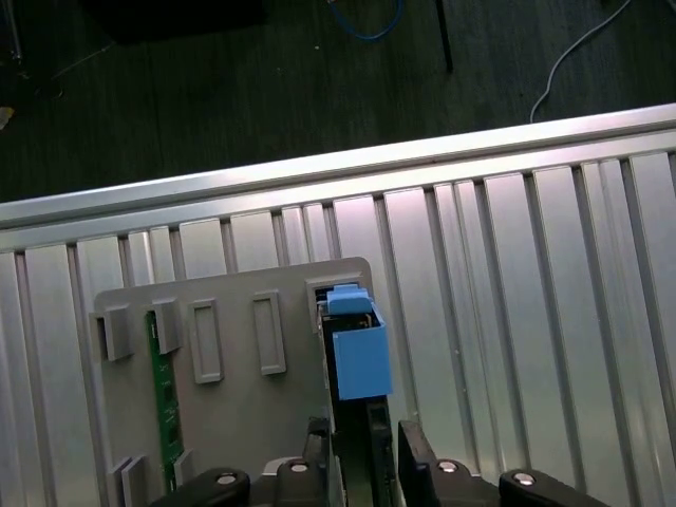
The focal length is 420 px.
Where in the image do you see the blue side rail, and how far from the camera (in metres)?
[359,354], 0.160 metres

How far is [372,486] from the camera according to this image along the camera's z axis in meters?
0.162

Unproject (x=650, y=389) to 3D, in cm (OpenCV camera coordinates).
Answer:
(24.3, 10.2, 32.2)

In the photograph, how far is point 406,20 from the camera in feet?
3.857

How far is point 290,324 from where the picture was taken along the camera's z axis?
1.013 ft

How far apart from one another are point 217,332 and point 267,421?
0.076 metres

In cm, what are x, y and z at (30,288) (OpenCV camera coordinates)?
(-23.4, 2.3, 31.3)

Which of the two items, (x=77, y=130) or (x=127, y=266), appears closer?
(x=127, y=266)

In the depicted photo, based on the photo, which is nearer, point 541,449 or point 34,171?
point 541,449

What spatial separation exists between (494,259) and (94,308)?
1.009 ft

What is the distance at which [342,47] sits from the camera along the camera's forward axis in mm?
1164

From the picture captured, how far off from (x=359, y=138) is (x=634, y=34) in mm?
868

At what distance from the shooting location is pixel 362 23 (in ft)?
3.837

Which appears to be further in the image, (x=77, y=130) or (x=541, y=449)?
(x=77, y=130)

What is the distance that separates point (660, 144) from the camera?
330 mm

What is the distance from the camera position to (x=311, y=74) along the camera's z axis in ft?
3.794

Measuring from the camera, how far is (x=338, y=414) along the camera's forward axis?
0.163 m

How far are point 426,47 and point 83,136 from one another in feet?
3.229
